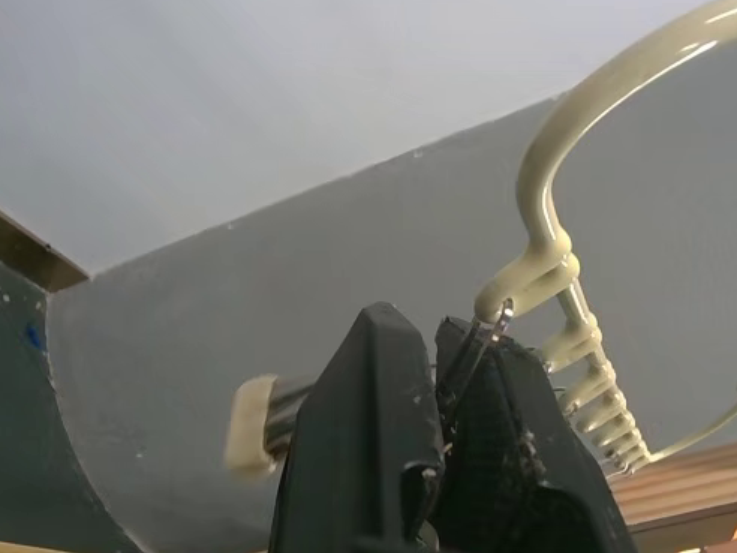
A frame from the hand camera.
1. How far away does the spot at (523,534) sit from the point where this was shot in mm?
64 mm
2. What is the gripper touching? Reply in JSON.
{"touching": "small shiny metal loop"}
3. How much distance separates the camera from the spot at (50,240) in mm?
896 mm
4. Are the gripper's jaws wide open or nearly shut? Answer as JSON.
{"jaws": "nearly shut"}
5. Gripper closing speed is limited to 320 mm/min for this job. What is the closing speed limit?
320 mm/min
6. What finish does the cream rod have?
Smooth and glossy
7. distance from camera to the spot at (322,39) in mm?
726 mm
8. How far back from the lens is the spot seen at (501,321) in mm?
89 mm
